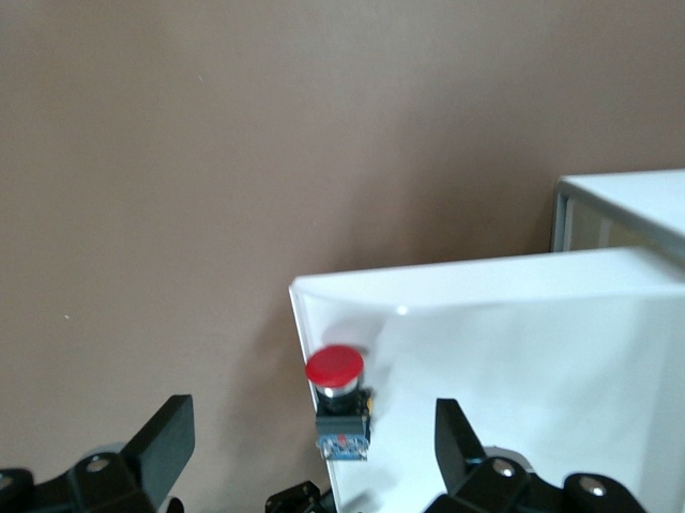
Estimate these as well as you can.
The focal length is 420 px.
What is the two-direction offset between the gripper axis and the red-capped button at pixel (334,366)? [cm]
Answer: 0.5 centimeters right, 2.1 centimeters down.
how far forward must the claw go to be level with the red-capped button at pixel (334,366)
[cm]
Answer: 9.9 centimeters.
